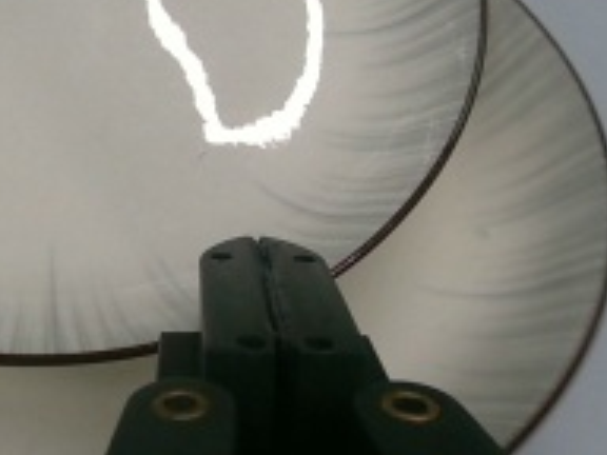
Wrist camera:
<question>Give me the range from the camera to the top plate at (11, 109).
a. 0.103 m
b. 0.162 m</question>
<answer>b</answer>
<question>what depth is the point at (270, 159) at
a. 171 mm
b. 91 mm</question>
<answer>a</answer>
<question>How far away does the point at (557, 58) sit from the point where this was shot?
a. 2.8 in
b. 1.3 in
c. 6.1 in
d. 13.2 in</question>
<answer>c</answer>
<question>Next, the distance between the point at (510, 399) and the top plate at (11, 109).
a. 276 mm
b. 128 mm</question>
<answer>b</answer>
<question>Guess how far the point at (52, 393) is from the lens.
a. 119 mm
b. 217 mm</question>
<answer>a</answer>
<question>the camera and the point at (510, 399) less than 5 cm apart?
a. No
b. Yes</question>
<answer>a</answer>
